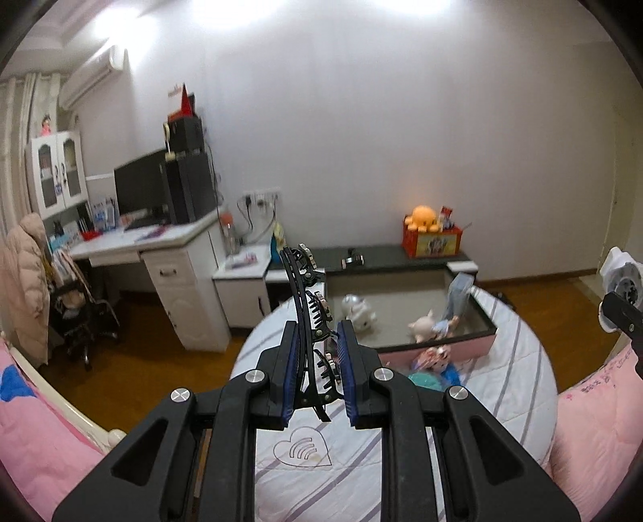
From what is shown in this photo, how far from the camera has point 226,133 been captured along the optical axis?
1253 mm

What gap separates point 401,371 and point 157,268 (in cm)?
118.9

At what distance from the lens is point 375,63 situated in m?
1.02

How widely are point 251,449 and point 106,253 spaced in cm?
153.2

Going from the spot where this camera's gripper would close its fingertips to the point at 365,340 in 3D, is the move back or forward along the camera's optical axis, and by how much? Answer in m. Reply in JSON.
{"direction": "forward", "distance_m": 0.267}

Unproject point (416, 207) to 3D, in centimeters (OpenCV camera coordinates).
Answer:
(61.2, -34.9, 139.7)

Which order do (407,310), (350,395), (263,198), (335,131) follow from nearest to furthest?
(350,395), (407,310), (335,131), (263,198)

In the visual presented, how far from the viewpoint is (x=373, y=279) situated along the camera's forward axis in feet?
1.71

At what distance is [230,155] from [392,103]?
38.89 inches

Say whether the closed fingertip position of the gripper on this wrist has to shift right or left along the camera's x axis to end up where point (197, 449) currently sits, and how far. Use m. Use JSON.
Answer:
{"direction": "left", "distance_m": 0.035}

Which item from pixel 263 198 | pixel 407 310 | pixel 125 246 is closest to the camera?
pixel 407 310

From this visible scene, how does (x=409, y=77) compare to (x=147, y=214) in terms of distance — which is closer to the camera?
(x=409, y=77)

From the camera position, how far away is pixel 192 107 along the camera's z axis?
105.9cm

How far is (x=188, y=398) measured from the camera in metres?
0.06

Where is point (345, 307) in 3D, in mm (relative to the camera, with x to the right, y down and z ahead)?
(52, 75, 430)

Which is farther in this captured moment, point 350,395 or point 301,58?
point 301,58

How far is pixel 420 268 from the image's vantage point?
0.51 metres

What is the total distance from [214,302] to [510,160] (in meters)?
2.08

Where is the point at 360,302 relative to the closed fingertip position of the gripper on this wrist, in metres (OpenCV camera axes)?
(0.077, 0.032, 0.291)

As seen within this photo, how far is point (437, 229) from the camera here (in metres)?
1.23

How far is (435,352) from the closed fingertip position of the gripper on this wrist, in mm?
251

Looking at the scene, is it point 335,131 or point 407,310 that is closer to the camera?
point 407,310

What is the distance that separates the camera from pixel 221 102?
1162 mm

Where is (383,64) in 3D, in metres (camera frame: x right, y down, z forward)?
(0.383, -1.127, 1.019)

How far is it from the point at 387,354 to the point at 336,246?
4.098ft

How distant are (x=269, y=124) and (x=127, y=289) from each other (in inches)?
78.27

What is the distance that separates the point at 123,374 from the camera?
108.8cm
